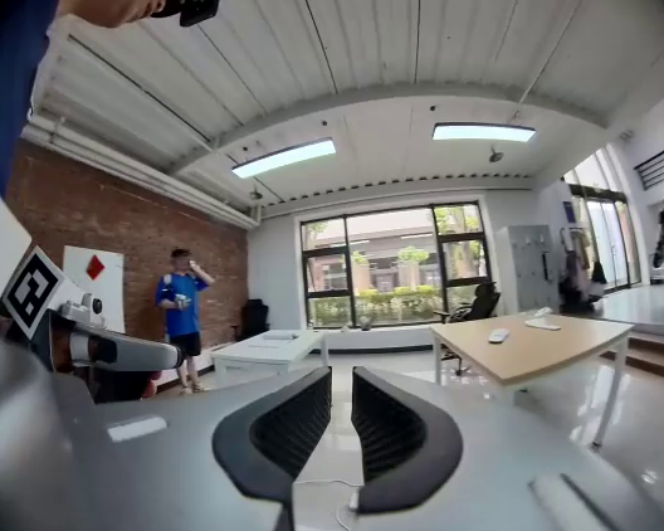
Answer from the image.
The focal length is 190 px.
* **camera range to the surface at [497, 293]:** 1.6 m
* **the surface at [282, 209] camera distance:** 3.5 m
* **the surface at [467, 271] distance from viewpoint:** 2.9 m
* **depth reading for the surface at [269, 196]:** 3.2 m
* **camera range to the surface at [409, 298]:** 3.1 m
